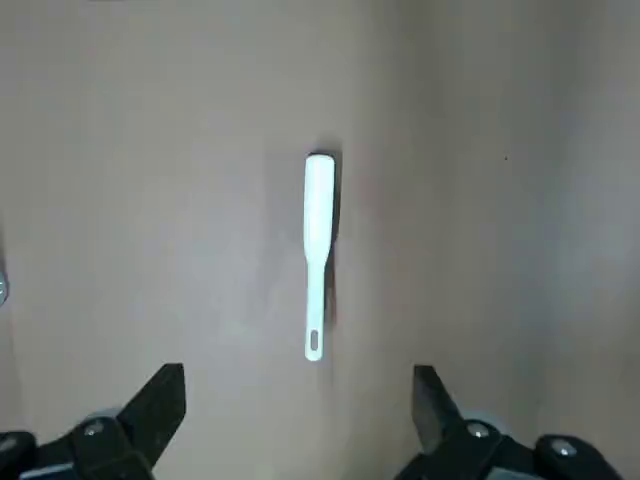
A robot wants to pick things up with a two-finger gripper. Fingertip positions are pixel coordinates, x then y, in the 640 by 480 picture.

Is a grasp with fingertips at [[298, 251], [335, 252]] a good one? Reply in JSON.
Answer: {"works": true}

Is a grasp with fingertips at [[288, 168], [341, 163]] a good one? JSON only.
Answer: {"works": false, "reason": "off_balance"}

